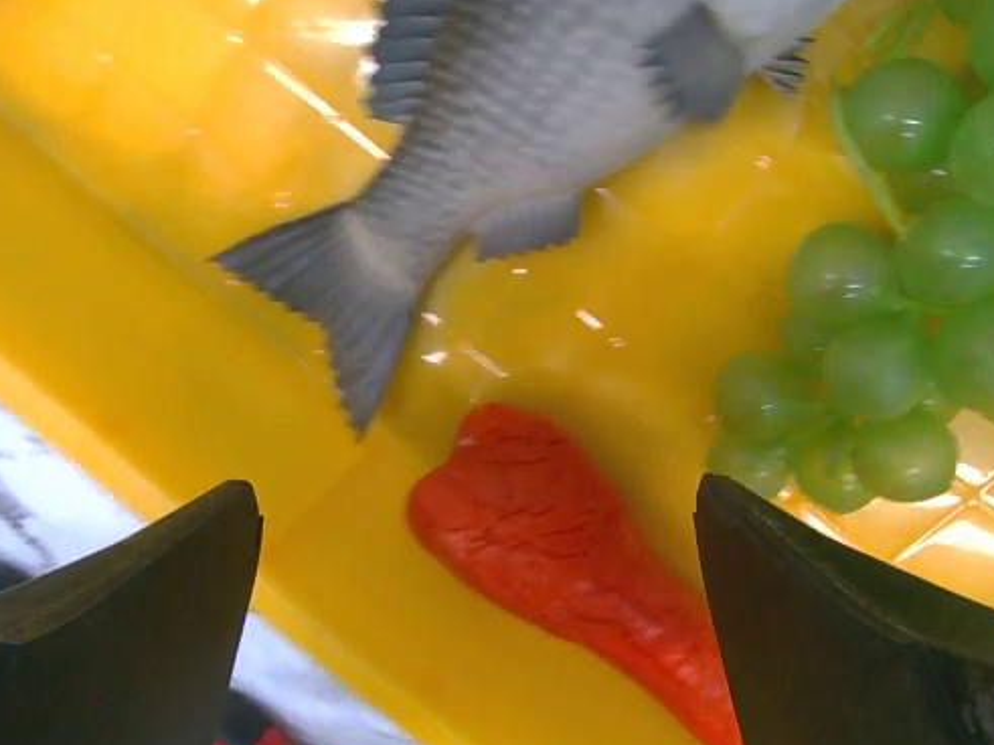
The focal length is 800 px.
Left or right: which way must the jaws travel to line up with the grey fish at column 563, row 29?
a. right b. left
Answer:
a.
how far in front of the tool tip is the grey fish at column 563, row 29, along the approach
a. 2in b. 1in
Answer:
a.
